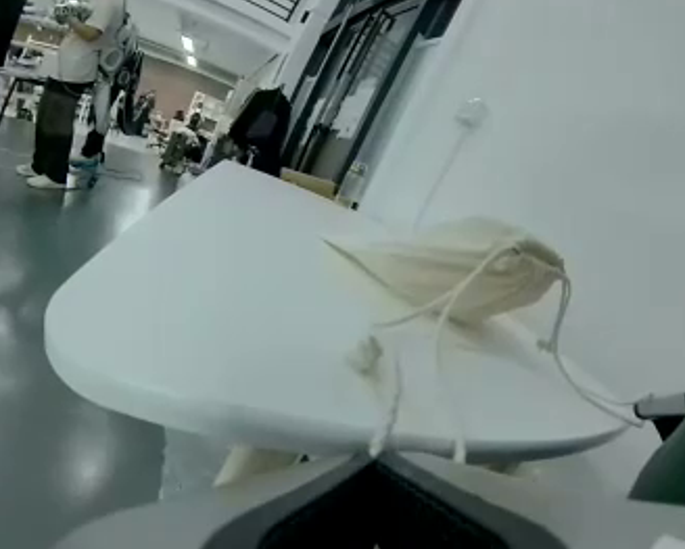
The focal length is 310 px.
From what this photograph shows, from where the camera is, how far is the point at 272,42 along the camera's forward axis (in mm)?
4860

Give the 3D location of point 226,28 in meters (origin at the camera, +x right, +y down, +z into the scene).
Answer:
(-2.088, -4.308, 4.677)

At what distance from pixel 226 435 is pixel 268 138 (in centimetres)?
380.2

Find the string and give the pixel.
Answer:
(389,397)

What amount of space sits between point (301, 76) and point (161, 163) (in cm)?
246.8

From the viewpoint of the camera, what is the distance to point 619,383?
0.463m

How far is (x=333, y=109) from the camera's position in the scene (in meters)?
2.887

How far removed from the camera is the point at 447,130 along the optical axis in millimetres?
1050

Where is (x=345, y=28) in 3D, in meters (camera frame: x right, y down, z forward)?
(-0.022, -2.996, 3.328)

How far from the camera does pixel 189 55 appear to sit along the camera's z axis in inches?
249.61

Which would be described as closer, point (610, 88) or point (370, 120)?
point (610, 88)

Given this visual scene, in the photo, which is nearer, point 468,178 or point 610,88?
point 610,88

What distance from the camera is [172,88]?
6618 mm

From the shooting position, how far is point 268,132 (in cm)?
343.9

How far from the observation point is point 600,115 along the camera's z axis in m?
0.612

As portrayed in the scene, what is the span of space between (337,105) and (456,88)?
206.4cm

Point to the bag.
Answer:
(468, 268)

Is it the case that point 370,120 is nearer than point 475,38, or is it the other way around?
point 475,38

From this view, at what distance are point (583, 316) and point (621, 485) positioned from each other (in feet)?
1.200
